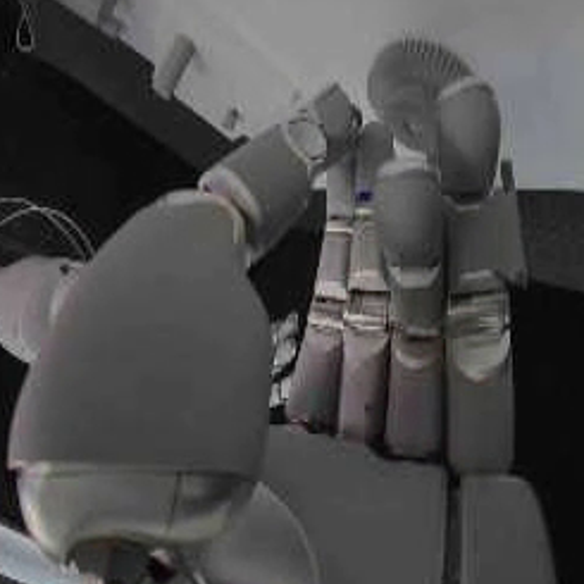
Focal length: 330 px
Q: Give the pixel coordinates of the small ribbed grey gear.
A: <413, 75>
